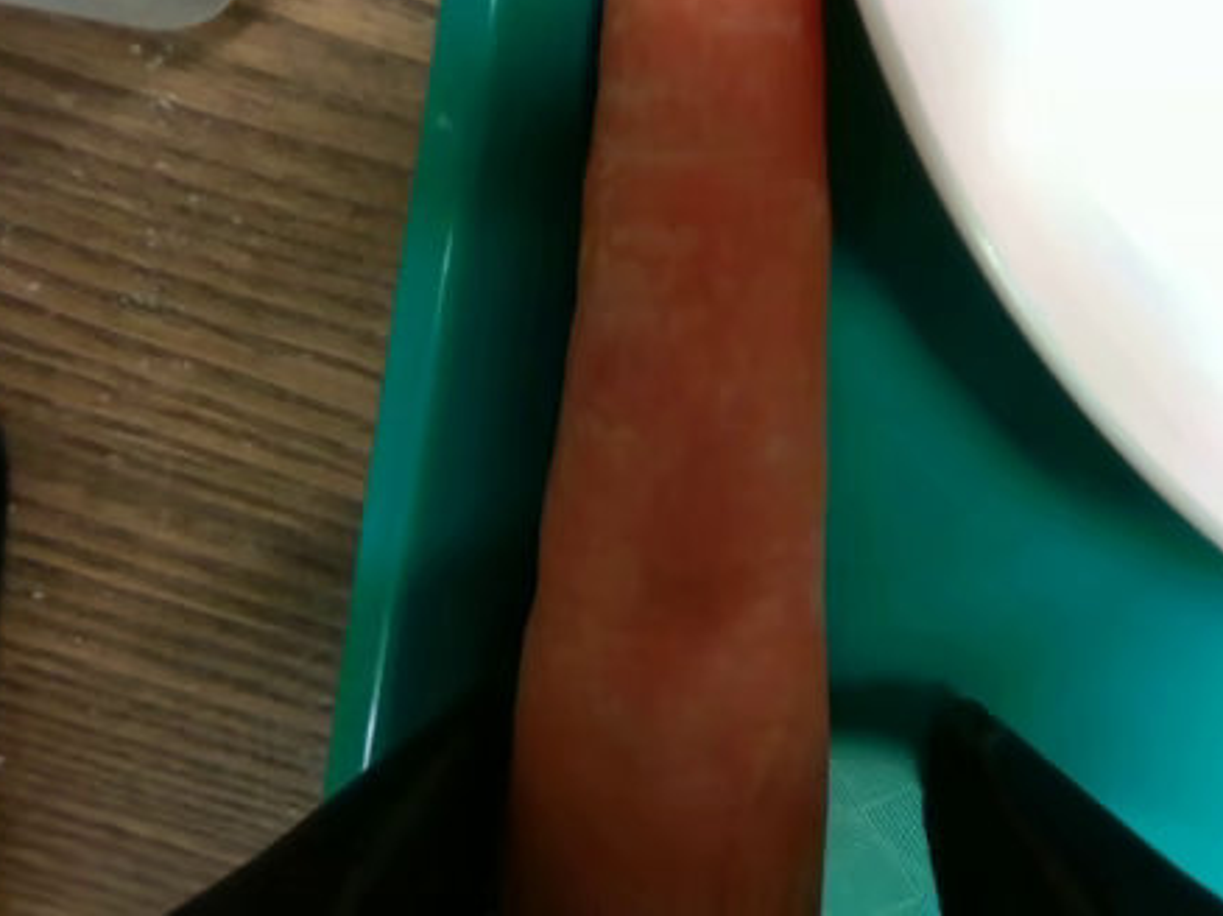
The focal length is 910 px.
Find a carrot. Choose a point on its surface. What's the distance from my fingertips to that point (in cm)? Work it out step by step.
Where the fingertips would meet: pixel (714, 737), depth ~ 9.5 cm
Carrot: pixel (668, 777), depth ~ 6.8 cm
Forward = object depth - fingertip depth = 6.8 - 9.5 = -2.7 cm
Right of the fingertips ~ -0.3 cm
Down from the fingertips ~ -0.7 cm
Distance = sqrt(forward**2 + right**2 + down**2) = sqrt((-2.7)**2 + (-0.3)**2 + (-0.7)**2) = 2.8 cm
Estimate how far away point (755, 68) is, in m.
0.069
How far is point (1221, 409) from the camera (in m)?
0.075
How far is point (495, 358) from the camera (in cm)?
9.2
